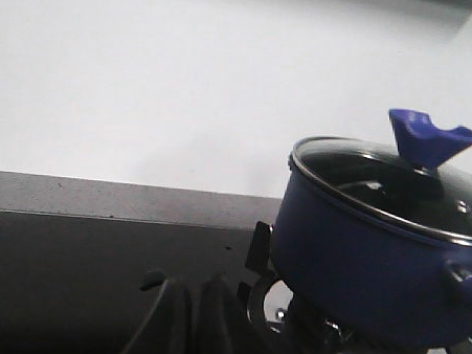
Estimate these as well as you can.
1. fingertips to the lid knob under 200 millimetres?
Nope.
